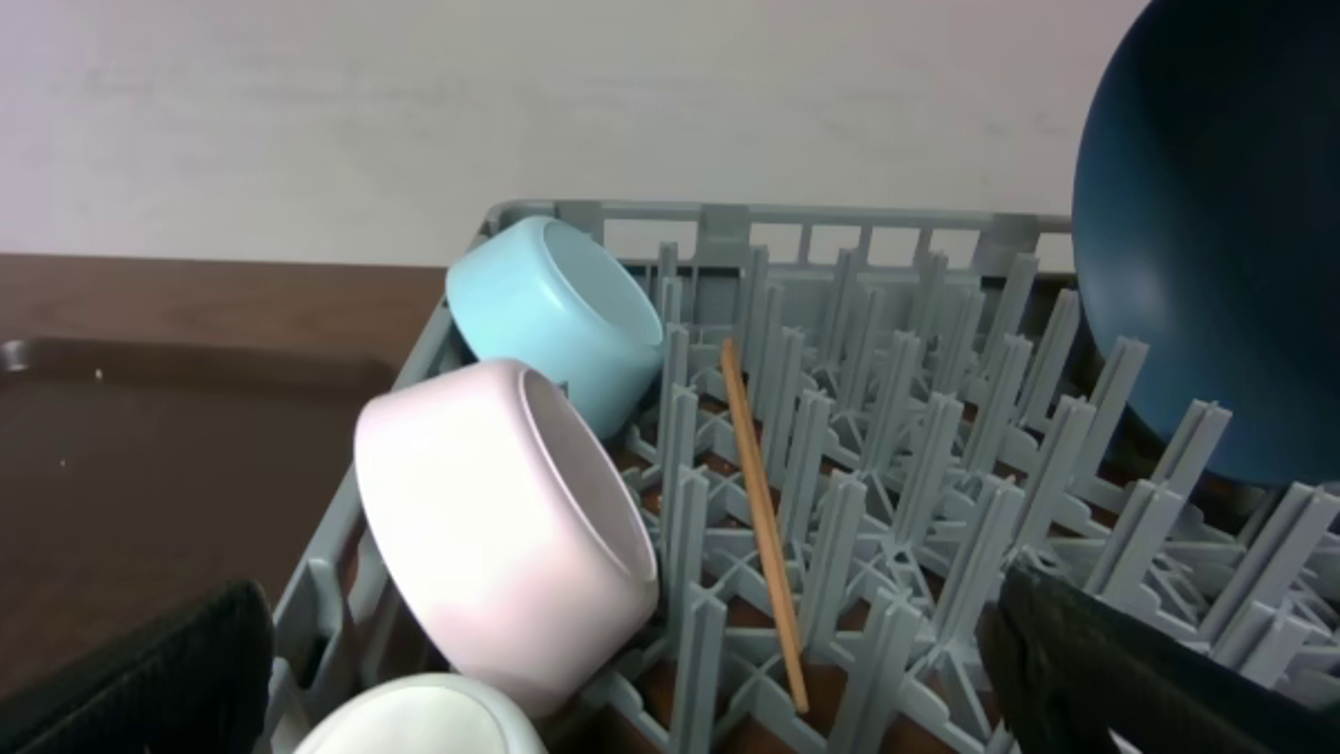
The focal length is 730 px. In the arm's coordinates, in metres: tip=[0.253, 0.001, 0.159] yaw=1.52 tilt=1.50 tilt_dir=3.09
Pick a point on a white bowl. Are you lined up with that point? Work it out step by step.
White bowl: pixel (502, 520)
Where the gripper would land, going straight down: below the image
Gap right in the image ~ -0.031 m
Gap up in the image ~ 0.087 m
Image right, in the arm's axes = (cos(yaw), sin(yaw)) = (cos(1.52), sin(1.52)) = (0.051, 0.999)
Image up, in the arm's axes = (-sin(yaw), cos(yaw)) = (-0.999, 0.051)
Move = gap right * image right + gap up * image up = -0.031 * (0.051, 0.999) + 0.087 * (-0.999, 0.051) = (-0.088, -0.027) m
New position = tip + move = (0.253, 0.001) + (-0.088, -0.027) = (0.165, -0.026) m
Length of the move = sqrt((-0.088)**2 + (-0.027)**2) = 0.092 m
Lined up (within 0.02 m)? 0.092 >= 0.02, so no
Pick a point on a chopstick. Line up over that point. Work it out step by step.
Chopstick: pixel (763, 533)
Where the gripper would land, going straight down: below the image
Gap right in the image ~ 0.063 m
Gap up in the image ~ 0.177 m
Image right, in the arm's axes = (cos(yaw), sin(yaw)) = (cos(1.52), sin(1.52)) = (0.051, 0.999)
Image up, in the arm's axes = (-sin(yaw), cos(yaw)) = (-0.999, 0.051)
Move = gap right * image right + gap up * image up = 0.063 * (0.051, 0.999) + 0.177 * (-0.999, 0.051) = (-0.174, 0.072) m
New position = tip + move = (0.253, 0.001) + (-0.174, 0.072) = (0.079, 0.073) m
Length of the move = sqrt((-0.174)**2 + 0.072**2) = 0.188 m
Already lined up (within 0.02 m)? 0.188 >= 0.02, so no
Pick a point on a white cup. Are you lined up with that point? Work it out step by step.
White cup: pixel (412, 734)
Where the gripper would land, going straight down: below the image
Gap right in the image ~ -0.045 m
Gap up in the image ~ 0.034 m
Image right, in the arm's axes = (cos(yaw), sin(yaw)) = (cos(1.52), sin(1.52)) = (0.051, 0.999)
Image up, in the arm's axes = (-sin(yaw), cos(yaw)) = (-0.999, 0.051)
Move = gap right * image right + gap up * image up = -0.045 * (0.051, 0.999) + 0.034 * (-0.999, 0.051) = (-0.036, -0.043) m
New position = tip + move = (0.253, 0.001) + (-0.036, -0.043) = (0.217, -0.042) m
Length of the move = sqrt((-0.036)**2 + (-0.043)**2) = 0.056 m
Lined up (within 0.02 m)? 0.056 >= 0.02, so no
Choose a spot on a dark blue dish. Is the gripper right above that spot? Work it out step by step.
Dark blue dish: pixel (1229, 220)
Where the gripper would land, going straight down: below the image
Gap right in the image ~ 0.268 m
Gap up in the image ~ 0.243 m
Image right, in the arm's axes = (cos(yaw), sin(yaw)) = (cos(1.52), sin(1.52)) = (0.051, 0.999)
Image up, in the arm's axes = (-sin(yaw), cos(yaw)) = (-0.999, 0.051)
Move = gap right * image right + gap up * image up = 0.268 * (0.051, 0.999) + 0.243 * (-0.999, 0.051) = (-0.229, 0.280) m
New position = tip + move = (0.253, 0.001) + (-0.229, 0.280) = (0.024, 0.281) m
Length of the move = sqrt((-0.229)**2 + 0.280**2) = 0.362 m
Lined up (within 0.02 m)? 0.362 >= 0.02, so no
